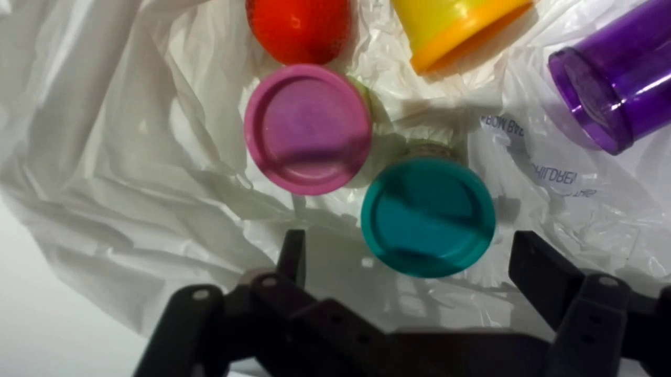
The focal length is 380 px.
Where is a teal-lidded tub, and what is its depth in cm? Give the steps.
Location: (429, 217)
Opposite edges: (360, 217), (495, 217)
Span in pixels = 495 - 360 = 135 px
True span ~ 5.0 cm
Distance = focal length * true span / span in pixels = 380 * 5.0 / 135 = 14.1 cm
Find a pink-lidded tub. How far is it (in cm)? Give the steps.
Location: (309, 128)
Opposite edges: (249, 99), (365, 160)
Span in pixels = sqrt((365 - 249)**2 + (160 - 99)**2) = 131 px
True span ~ 5.0 cm
Distance = focal length * true span / span in pixels = 380 * 5.0 / 131 = 14.5 cm
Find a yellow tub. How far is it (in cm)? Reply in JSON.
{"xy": [451, 26], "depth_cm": 13.1}
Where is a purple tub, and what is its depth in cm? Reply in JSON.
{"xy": [629, 80], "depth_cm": 12.9}
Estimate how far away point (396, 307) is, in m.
0.18
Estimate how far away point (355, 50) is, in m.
0.17
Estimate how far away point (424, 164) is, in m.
0.14
